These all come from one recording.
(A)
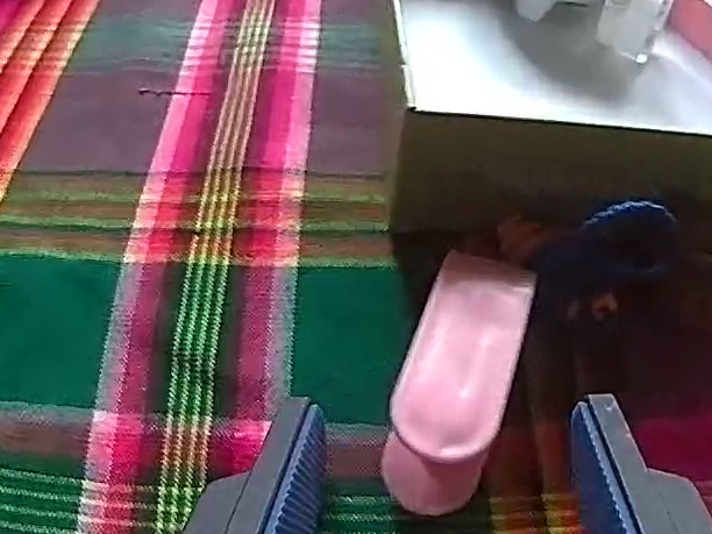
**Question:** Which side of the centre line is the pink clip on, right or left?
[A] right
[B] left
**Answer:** [A] right

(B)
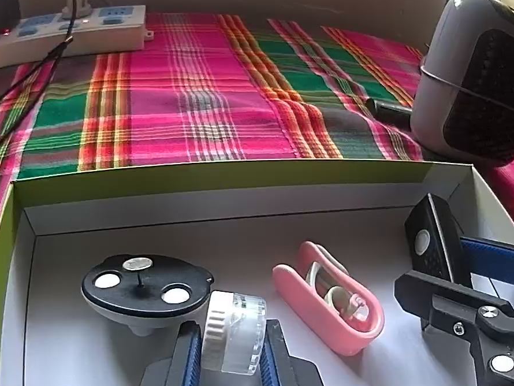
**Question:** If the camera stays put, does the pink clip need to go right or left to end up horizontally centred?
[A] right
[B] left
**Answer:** [B] left

